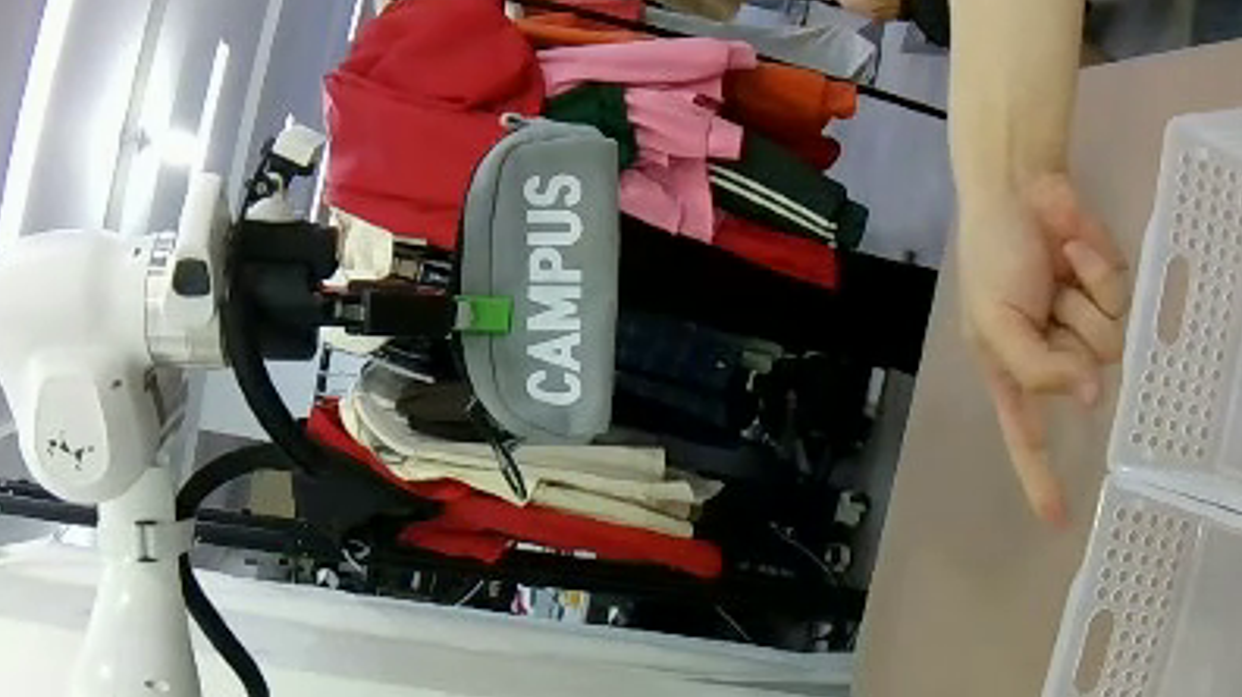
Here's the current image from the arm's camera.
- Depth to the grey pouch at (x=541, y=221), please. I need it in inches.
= 27.8
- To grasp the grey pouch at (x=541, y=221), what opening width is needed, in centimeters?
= 9.9
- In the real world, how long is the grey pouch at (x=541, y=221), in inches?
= 8.1
